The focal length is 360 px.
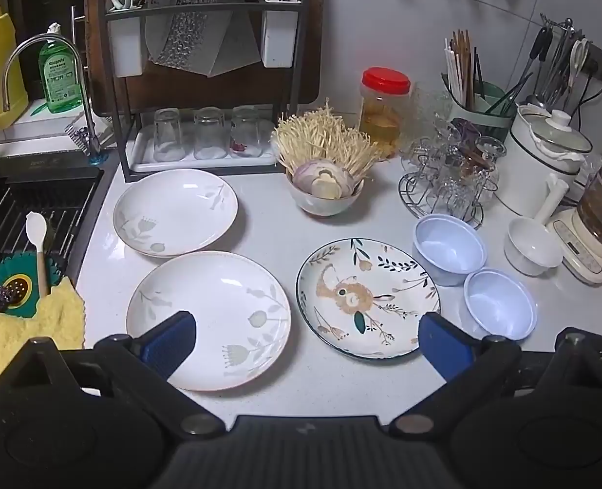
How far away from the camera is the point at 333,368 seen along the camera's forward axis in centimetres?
39.8

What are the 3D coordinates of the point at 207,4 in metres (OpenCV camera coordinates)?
(-0.128, -0.319, 0.402)

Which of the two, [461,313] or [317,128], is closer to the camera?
[461,313]

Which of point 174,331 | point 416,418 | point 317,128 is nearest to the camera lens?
point 416,418

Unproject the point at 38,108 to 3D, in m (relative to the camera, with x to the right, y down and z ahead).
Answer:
(-0.621, -0.311, 0.651)

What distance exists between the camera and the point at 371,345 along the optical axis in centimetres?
41.5

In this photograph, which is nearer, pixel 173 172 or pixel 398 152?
pixel 173 172

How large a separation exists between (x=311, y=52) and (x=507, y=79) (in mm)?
482

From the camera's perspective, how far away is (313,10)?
53.2cm

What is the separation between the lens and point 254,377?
1.137 ft

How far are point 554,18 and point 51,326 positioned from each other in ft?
3.67

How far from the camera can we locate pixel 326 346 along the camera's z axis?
41.7 cm

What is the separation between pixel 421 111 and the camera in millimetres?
654

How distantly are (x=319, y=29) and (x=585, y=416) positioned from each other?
648 mm

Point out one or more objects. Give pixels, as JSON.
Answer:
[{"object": "yellow cloth", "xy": [12, 345]}]

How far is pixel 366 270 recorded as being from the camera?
49.4 cm

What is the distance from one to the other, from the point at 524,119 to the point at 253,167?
51.5cm

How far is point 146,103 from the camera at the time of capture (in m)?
0.57
